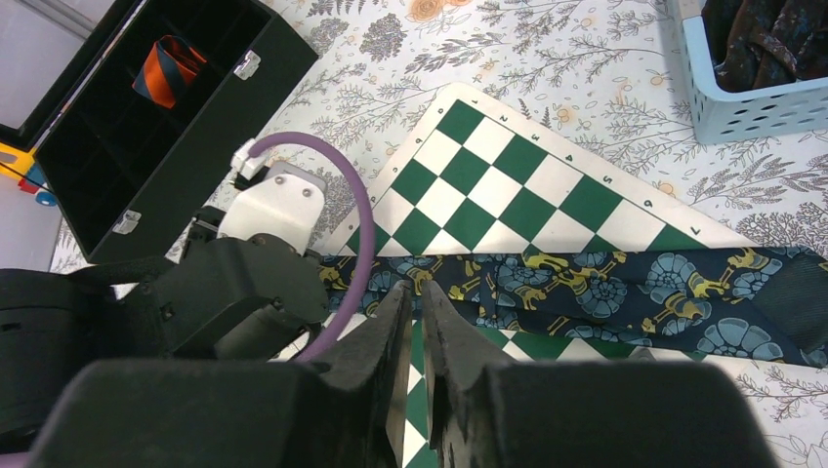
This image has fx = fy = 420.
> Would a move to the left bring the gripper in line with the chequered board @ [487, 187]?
no
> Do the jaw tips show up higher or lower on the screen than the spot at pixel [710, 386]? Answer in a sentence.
The jaw tips are higher in the photo.
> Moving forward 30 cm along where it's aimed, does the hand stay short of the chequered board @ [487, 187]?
no
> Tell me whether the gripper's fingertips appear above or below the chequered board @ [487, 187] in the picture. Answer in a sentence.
In the picture, the gripper's fingertips are below the chequered board @ [487, 187].
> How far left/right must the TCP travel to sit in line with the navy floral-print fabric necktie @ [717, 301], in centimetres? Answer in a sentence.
To be in line with the navy floral-print fabric necktie @ [717, 301], the fingertips should slide 20.9 cm to the right.
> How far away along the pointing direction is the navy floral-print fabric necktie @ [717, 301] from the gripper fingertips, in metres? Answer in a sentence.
Looking down the gripper's axis, the fingertips are behind the navy floral-print fabric necktie @ [717, 301] by 0.072 m.
